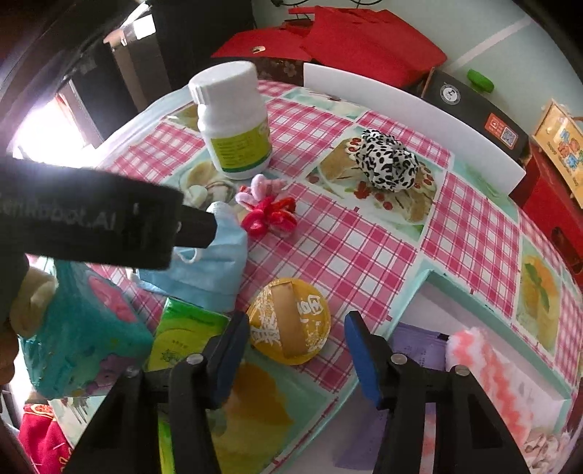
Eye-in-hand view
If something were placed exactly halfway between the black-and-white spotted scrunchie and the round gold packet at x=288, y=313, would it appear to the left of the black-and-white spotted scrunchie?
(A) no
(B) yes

(B)

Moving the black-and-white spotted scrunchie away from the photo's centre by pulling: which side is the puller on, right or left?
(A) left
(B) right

(B)

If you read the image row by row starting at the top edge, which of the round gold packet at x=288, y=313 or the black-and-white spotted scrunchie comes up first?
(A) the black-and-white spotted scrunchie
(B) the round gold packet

(A)

